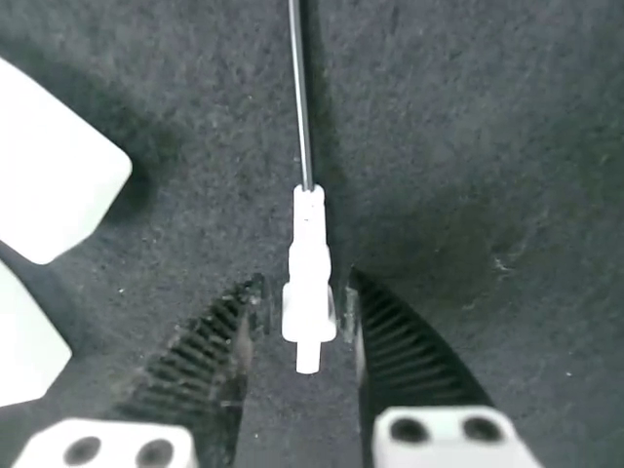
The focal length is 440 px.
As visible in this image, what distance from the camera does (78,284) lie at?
13.7 centimetres

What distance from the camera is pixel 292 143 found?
11.3cm

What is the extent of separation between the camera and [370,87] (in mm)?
106

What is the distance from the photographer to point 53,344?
0.466 feet

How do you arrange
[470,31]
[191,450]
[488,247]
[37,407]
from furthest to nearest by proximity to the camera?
[37,407]
[488,247]
[470,31]
[191,450]

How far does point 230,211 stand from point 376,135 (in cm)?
4.5

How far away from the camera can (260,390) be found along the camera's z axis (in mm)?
157

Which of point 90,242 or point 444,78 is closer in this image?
point 444,78

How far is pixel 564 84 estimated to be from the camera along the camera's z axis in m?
0.104

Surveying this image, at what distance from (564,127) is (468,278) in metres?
0.048

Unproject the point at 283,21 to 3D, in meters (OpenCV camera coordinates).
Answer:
(-0.005, -0.046, 0.100)

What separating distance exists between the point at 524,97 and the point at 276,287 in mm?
83

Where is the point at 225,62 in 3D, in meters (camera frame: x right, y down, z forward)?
(-0.019, -0.039, 0.105)

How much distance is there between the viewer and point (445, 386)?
3.41 inches

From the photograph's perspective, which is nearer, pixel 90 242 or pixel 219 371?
pixel 219 371

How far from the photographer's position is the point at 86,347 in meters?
0.149

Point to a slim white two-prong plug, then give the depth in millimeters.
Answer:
(311, 292), 118 millimeters
